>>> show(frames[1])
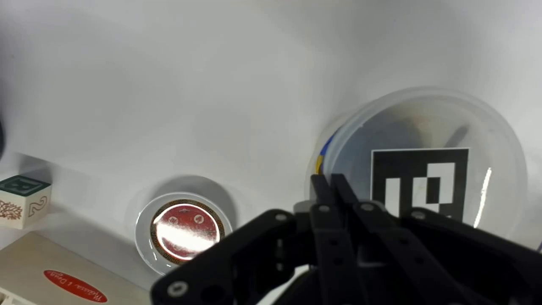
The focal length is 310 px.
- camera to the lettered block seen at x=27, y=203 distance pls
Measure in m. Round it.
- ~0.25 m
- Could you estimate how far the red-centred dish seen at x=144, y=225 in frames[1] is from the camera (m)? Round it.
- ~0.28 m
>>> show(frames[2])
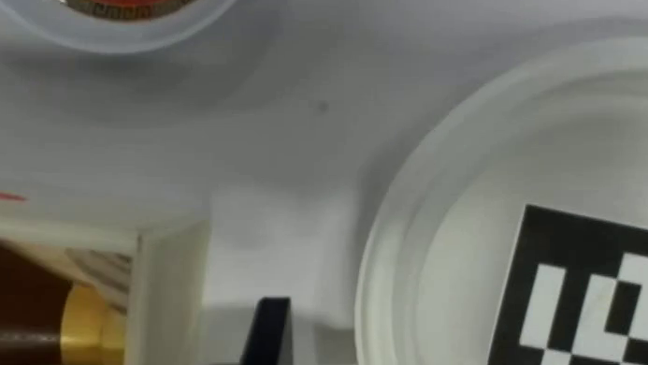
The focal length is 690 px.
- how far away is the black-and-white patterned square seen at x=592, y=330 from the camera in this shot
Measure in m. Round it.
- ~0.20 m
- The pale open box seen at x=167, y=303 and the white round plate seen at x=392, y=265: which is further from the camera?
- the white round plate
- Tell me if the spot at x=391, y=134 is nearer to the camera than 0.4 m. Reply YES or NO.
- YES
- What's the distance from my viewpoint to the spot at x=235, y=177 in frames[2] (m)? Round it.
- ~0.20 m
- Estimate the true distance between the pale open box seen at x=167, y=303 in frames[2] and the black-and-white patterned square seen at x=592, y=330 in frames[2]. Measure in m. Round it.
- ~0.12 m
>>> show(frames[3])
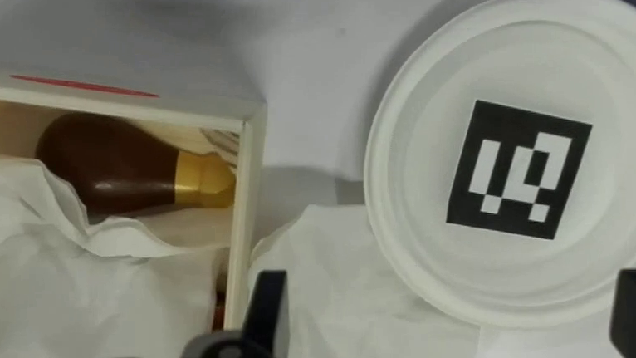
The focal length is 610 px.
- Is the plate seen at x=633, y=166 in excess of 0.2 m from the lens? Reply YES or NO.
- YES
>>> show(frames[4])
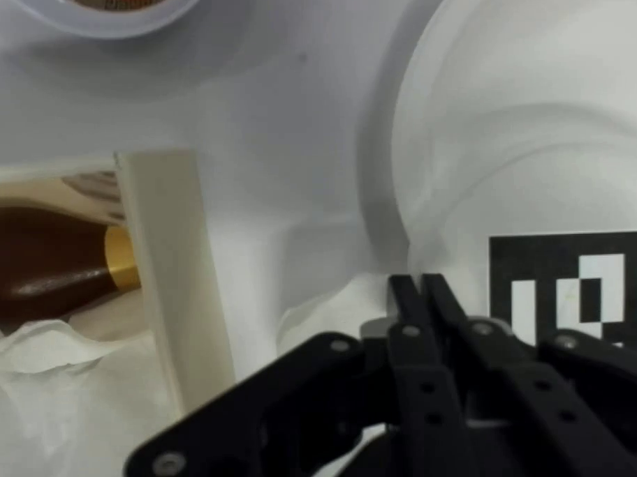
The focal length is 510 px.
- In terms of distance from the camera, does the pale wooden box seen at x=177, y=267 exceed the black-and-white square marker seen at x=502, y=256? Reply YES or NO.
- NO
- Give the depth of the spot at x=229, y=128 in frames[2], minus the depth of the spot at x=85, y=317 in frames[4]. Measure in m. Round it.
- 0.03 m
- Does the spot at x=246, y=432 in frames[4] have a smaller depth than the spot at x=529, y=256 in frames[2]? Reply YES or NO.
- YES
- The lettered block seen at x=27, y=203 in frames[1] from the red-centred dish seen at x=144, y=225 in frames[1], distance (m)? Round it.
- ~0.09 m
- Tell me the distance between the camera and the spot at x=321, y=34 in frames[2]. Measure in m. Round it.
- ~0.20 m
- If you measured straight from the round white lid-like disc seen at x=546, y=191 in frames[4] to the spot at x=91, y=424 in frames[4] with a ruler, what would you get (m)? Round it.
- ~0.18 m
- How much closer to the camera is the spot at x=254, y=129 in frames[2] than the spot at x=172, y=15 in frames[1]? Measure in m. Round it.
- 0.04 m
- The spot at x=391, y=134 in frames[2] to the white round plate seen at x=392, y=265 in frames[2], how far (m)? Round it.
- ~0.04 m
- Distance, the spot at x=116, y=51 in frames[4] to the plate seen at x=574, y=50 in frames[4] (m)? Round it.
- ~0.16 m
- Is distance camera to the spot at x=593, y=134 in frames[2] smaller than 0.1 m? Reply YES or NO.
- NO
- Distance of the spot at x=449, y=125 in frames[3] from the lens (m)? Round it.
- ~0.27 m
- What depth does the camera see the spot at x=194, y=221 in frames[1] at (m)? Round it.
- ~0.28 m
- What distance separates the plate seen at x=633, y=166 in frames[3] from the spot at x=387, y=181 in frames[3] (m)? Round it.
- ~0.11 m
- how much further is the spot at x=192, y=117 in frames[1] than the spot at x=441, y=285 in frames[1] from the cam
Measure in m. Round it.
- ~0.18 m
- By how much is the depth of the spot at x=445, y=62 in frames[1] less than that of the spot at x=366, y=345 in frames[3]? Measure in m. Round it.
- 0.05 m
